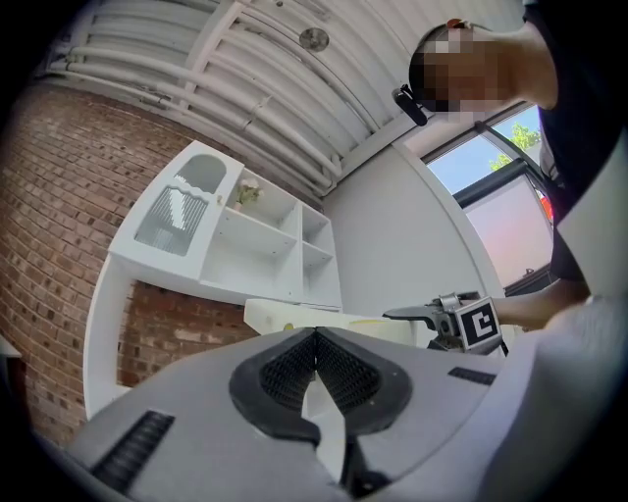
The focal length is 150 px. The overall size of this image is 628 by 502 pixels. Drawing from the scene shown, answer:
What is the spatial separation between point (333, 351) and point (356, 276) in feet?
3.842

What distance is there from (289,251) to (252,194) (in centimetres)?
37.2

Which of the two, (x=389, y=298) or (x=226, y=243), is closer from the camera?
(x=226, y=243)

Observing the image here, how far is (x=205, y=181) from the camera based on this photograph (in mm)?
526

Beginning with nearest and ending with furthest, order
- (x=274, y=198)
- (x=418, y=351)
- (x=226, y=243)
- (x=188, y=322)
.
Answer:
1. (x=418, y=351)
2. (x=188, y=322)
3. (x=226, y=243)
4. (x=274, y=198)

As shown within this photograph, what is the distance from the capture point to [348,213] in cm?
150.5

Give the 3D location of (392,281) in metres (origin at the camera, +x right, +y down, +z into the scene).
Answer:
(0.538, 0.224, 0.967)

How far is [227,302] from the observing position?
68.2 cm

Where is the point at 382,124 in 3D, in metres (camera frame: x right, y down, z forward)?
(0.771, -1.471, 1.325)

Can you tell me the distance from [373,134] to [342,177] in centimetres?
64.3

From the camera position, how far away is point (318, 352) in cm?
9.8

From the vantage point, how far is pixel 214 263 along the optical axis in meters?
0.651

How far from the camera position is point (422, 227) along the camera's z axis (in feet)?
3.012

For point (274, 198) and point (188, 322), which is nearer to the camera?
point (188, 322)

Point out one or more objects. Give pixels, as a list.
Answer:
- box (293, 317)

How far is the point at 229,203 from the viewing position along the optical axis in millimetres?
697

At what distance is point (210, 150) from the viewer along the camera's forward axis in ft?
1.918

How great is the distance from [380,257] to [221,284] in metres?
1.050
